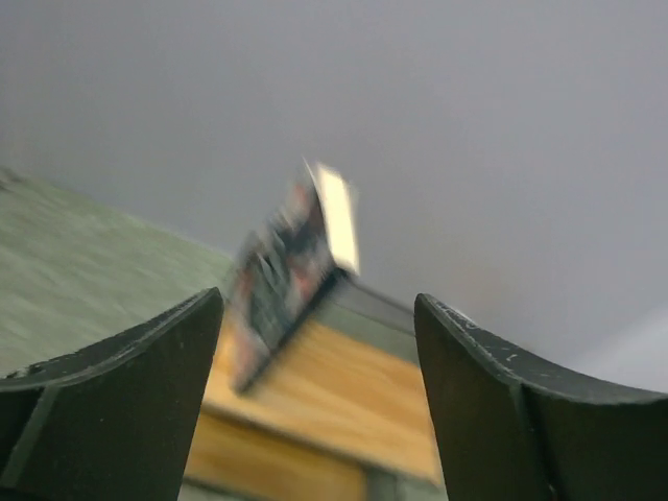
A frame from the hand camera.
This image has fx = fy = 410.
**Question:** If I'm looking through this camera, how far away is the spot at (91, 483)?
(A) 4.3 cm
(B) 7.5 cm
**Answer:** (B)

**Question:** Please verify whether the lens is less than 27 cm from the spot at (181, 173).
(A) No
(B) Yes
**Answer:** (A)

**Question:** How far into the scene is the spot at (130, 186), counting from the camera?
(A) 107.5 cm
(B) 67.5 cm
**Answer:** (B)

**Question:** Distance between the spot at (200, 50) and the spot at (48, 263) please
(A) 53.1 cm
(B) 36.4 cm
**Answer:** (B)

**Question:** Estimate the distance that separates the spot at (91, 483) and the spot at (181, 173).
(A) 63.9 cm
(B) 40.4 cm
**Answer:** (A)

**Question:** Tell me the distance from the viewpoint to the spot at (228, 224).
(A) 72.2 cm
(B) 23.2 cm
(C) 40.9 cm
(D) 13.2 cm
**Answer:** (A)

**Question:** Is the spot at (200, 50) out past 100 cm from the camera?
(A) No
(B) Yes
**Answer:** (A)

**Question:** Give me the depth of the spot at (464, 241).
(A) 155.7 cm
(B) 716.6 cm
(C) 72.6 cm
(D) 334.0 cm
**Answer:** (C)

